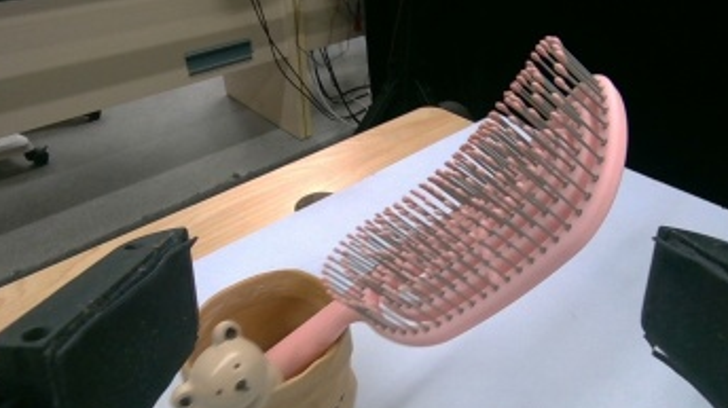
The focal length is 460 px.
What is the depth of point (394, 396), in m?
0.265
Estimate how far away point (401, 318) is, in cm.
16.1
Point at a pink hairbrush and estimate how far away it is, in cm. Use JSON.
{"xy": [449, 254], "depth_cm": 15.8}
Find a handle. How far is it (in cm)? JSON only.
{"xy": [312, 337], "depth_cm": 20.2}
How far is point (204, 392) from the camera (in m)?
0.162
